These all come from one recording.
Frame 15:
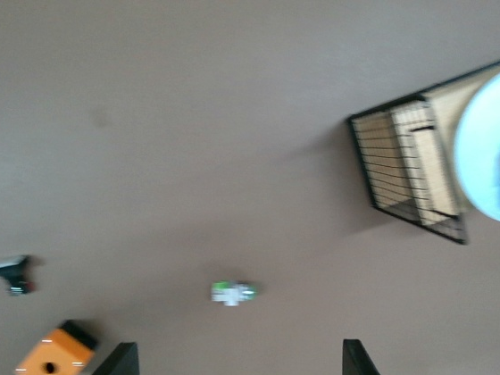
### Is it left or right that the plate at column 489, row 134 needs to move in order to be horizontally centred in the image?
Left.

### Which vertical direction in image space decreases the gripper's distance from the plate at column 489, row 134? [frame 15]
Up.

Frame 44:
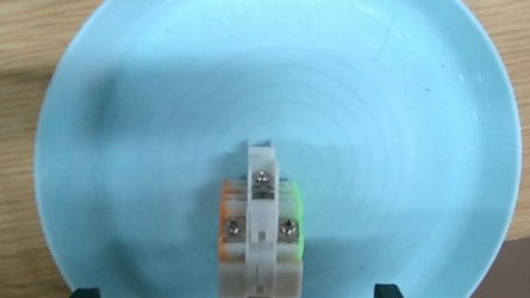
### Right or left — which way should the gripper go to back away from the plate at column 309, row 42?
Left.

